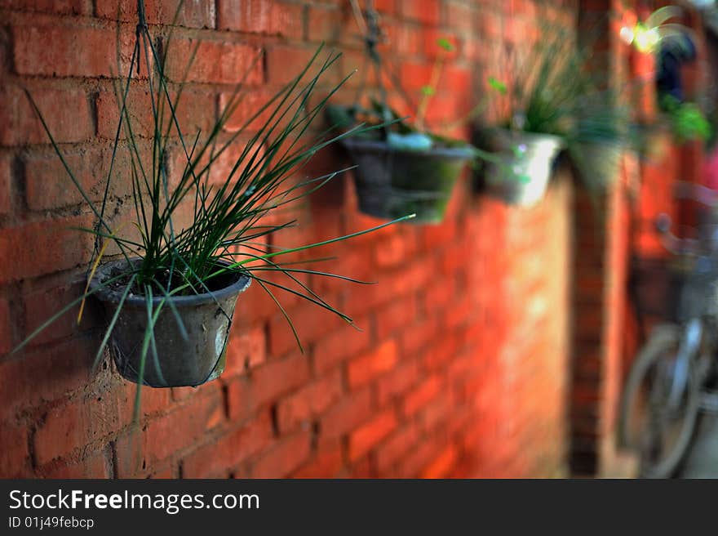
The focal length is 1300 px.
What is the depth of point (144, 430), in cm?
222.5
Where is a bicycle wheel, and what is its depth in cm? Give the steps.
Location: (654, 408)
Endpoints: (654, 477), (662, 327)
Apparent span = sqrt((662 - 654)**2 + (477 - 327)**2) = 150 px
Real span ~ 54.6 cm
Depth = focal length * real span / apparent span = 1300 * 54.6 / 150 = 473.2 cm
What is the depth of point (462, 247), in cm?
333.4
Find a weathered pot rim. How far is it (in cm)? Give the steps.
Location: (160, 298)
Endpoints: (90, 285), (245, 290)
Apparent span = sqrt((245 - 90)**2 + (290 - 285)**2) = 155 px
Real span ~ 23.8 cm
Depth = focal length * real span / apparent span = 1300 * 23.8 / 155 = 199.6 cm
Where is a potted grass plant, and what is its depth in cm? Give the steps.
Location: (531, 118)
Endpoints: (505, 201), (560, 29)
Apparent span = sqrt((560 - 505)**2 + (201 - 29)**2) = 181 px
Real span ~ 45.7 cm
Depth = focal length * real span / apparent span = 1300 * 45.7 / 181 = 328.2 cm
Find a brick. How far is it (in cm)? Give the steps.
Location: (69, 51)
Endpoints: (12, 49), (131, 54)
Apparent span = sqrt((131 - 12)**2 + (54 - 49)**2) = 119 px
Real span ~ 18.5 cm
Depth = focal length * real span / apparent span = 1300 * 18.5 / 119 = 202.1 cm
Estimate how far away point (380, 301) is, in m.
2.91
